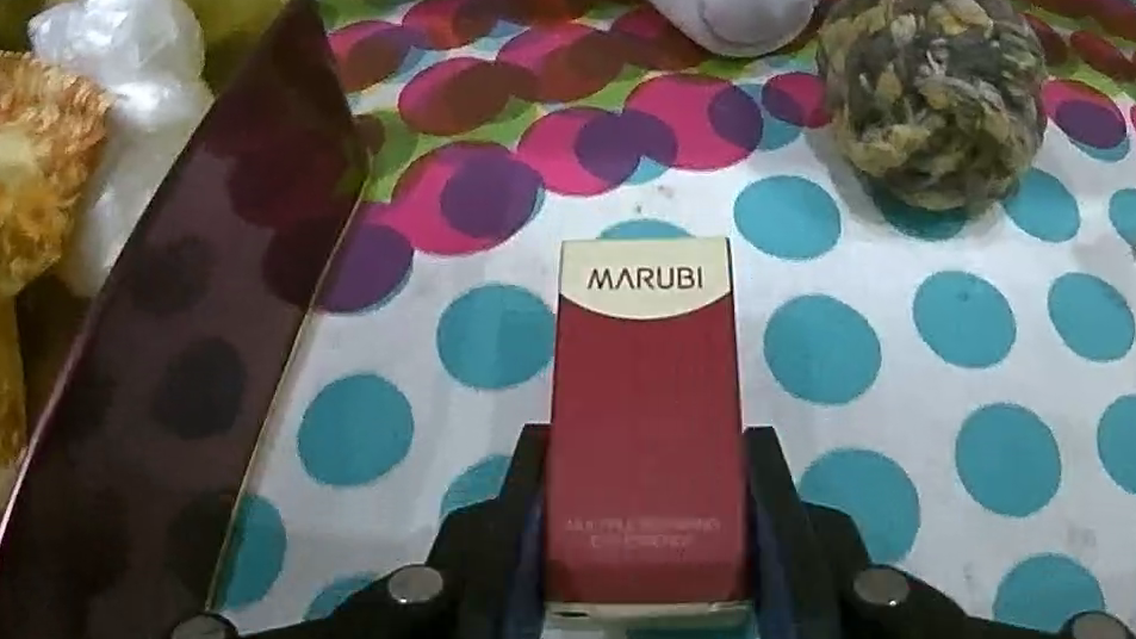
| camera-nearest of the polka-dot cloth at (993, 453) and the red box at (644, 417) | the red box |
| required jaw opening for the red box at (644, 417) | 2.8 cm |
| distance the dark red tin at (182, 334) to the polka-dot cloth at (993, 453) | 15.0 cm |
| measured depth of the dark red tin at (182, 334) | 10.2 cm |
